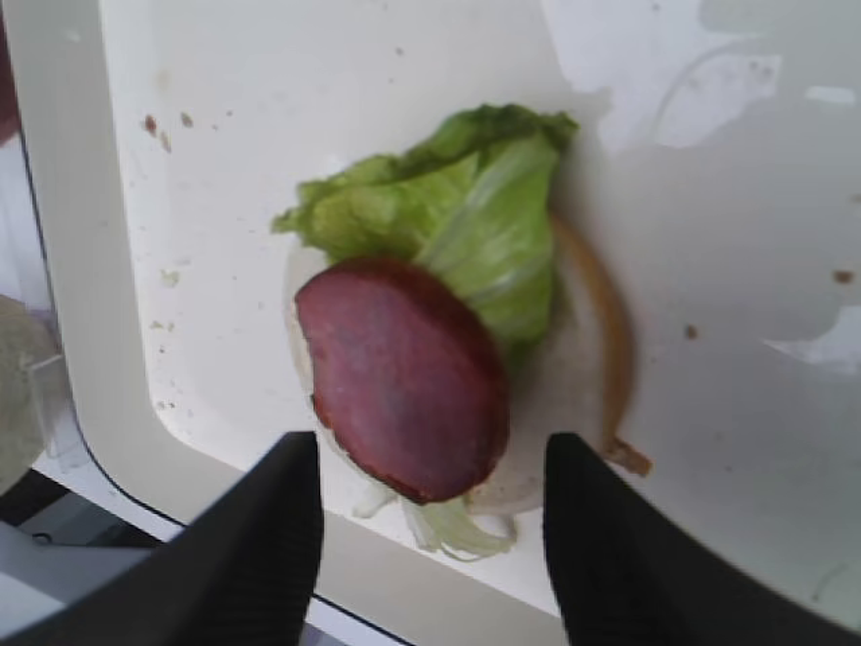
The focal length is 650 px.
[request] How far are the pincers' tips from the reddish meat patty at (410, 384)? A rough figure will do.
[reply] 2 cm.
[request] How much should the hand move up or down, in its own frame, to line up with the lettuce at (455, 205)? A rough figure will do.
[reply] Up 5 cm.
[request] Forward gap along the approach axis between gripper tips and the lettuce at (455, 205)? A rough figure will do.
[reply] 2 cm.
